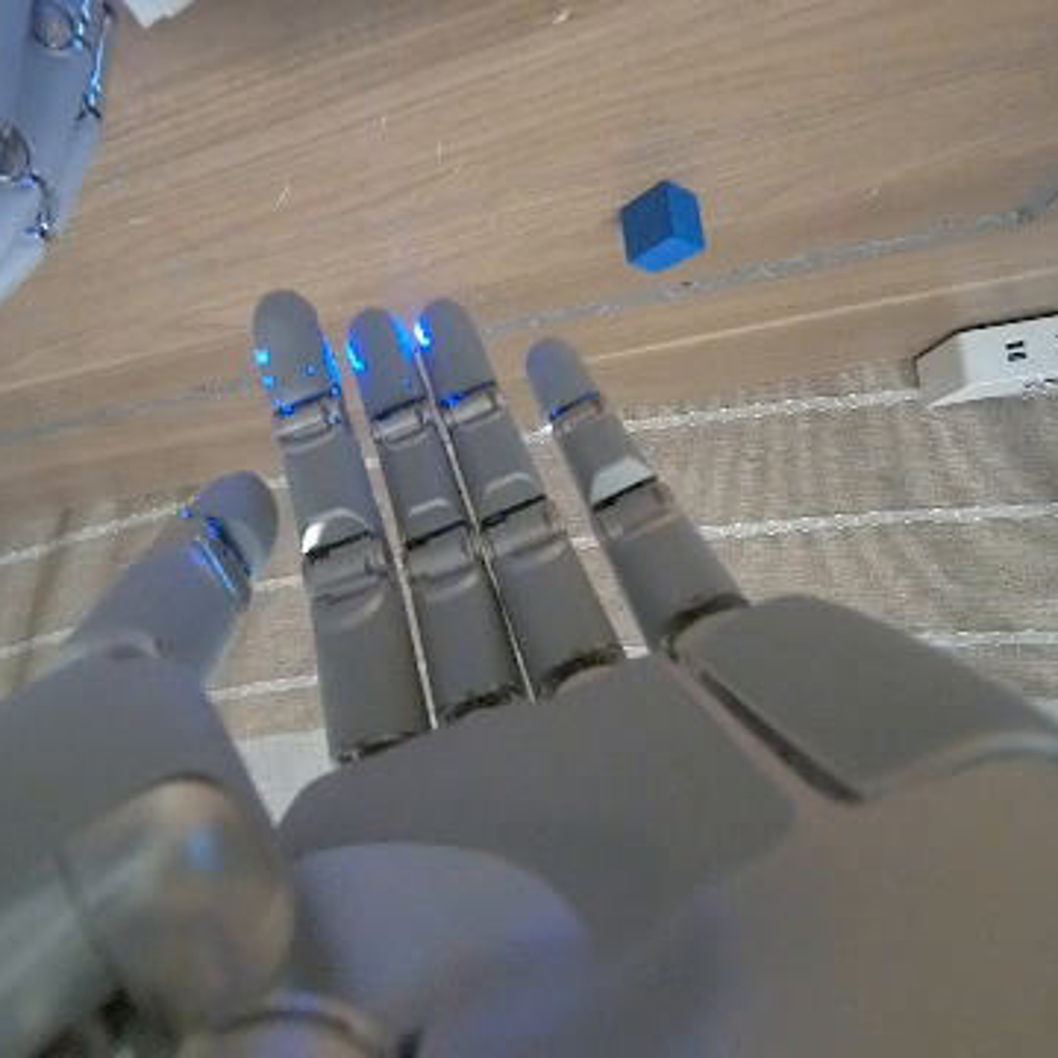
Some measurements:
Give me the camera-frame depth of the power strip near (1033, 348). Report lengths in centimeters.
The power strip near (1033, 348) sits about 51.7 centimeters away.

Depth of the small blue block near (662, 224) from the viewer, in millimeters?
Maybe 293 millimeters.

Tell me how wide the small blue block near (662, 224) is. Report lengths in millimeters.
About 34 millimeters across.

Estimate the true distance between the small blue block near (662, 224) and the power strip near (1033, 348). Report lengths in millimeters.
Estimated: 428 millimeters.

